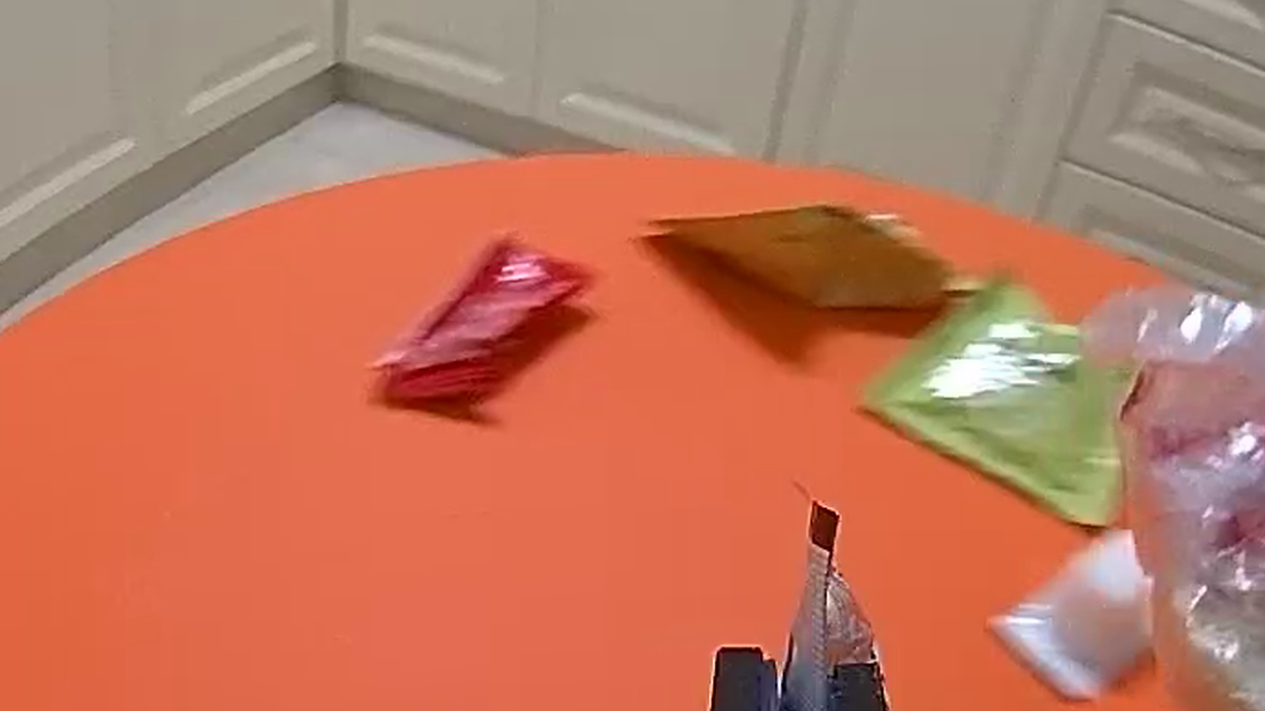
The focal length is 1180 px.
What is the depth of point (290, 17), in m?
1.790
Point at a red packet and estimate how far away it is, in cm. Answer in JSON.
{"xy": [483, 334], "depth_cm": 43.8}
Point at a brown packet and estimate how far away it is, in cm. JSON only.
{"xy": [803, 261], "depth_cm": 50.5}
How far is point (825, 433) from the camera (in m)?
0.444
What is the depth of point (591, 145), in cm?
196.9
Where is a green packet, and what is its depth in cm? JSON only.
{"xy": [1005, 398], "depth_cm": 47.7}
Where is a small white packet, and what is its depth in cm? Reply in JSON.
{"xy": [1078, 618], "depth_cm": 37.7}
